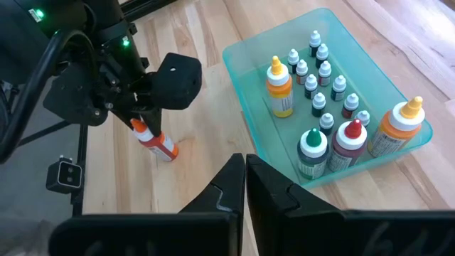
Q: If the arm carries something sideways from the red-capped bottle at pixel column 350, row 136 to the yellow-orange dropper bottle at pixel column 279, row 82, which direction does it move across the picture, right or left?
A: Left
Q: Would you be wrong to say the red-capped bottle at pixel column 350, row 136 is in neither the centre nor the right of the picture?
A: Yes
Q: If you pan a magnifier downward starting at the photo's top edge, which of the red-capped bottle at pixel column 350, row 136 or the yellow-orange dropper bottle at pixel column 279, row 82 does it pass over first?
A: The yellow-orange dropper bottle
